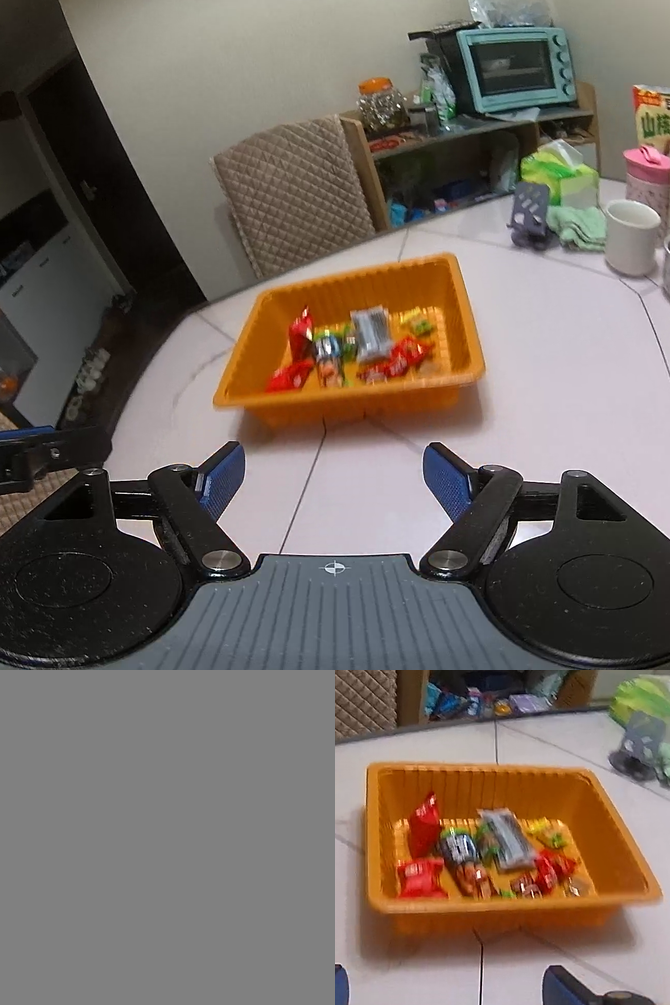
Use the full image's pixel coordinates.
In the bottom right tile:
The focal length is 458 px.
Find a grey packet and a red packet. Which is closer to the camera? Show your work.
Grey packet: pixel (505, 838), depth ≈ 50.3 cm
Red packet: pixel (419, 879), depth ≈ 44.0 cm
Depths: 44.0 < 50.3
Answer: red packet
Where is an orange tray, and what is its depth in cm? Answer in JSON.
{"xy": [617, 818], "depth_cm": 48.6}
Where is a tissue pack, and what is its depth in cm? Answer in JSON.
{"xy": [654, 702], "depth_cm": 73.7}
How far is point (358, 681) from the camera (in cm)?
117.7
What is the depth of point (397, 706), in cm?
129.5
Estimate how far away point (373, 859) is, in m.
0.401
